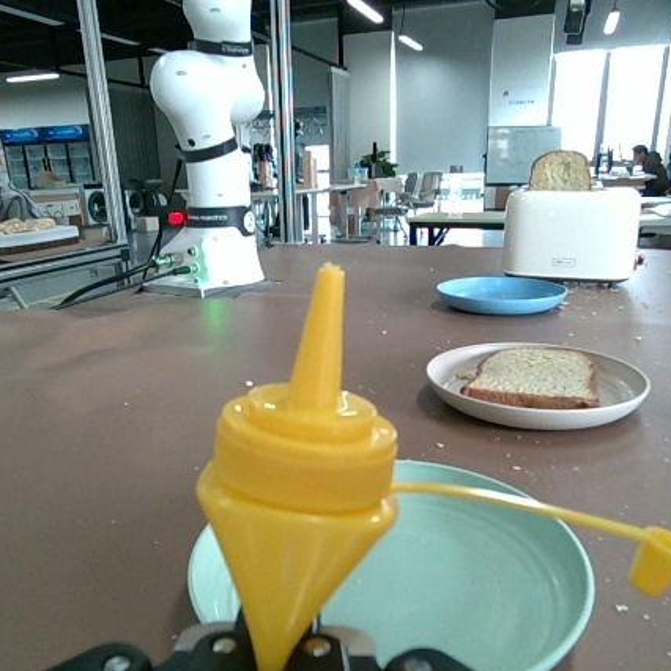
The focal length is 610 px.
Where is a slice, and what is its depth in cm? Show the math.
Position in the image: (523, 377)
Opposite edges: (477, 372), (597, 382)
Apparent size = sqrt((597 - 477)^2 + (382 - 372)^2) = 120 px
Real size ≈ 10.5 cm
Distance = focal length * real size / apparent size = 610 * 10.5 / 120 = 53.4 cm
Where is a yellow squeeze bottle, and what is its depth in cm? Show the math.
Position in the image: (296, 496)
Opposite edges: (209, 466), (371, 546)
Apparent size = sqrt((371 - 209)^2 + (546 - 466)^2) = 181 px
Real size ≈ 3.7 cm
Distance = focal length * real size / apparent size = 610 * 3.7 / 181 = 12.5 cm
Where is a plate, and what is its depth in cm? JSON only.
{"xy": [485, 583], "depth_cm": 31.6}
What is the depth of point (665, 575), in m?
0.220
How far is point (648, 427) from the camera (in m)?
0.508
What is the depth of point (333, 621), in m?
0.293
